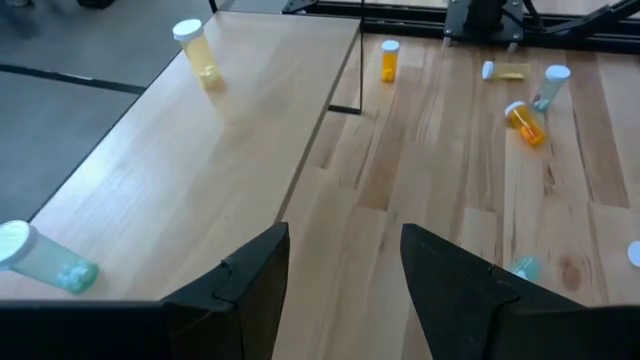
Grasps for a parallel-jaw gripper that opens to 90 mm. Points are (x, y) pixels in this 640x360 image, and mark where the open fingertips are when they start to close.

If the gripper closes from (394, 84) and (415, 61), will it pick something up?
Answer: No

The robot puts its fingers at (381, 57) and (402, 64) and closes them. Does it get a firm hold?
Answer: Yes

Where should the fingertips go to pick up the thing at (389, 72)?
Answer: [[377, 62], [402, 64]]

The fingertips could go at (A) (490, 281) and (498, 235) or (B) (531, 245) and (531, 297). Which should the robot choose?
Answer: B

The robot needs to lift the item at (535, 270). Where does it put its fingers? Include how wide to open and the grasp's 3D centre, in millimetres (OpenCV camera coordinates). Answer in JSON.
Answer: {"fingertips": [[527, 286], [528, 252]], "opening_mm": 38, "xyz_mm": [214, 90, 334]}

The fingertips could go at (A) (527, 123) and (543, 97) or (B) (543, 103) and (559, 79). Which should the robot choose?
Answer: B

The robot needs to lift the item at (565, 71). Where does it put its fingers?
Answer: [[530, 83], [566, 95]]

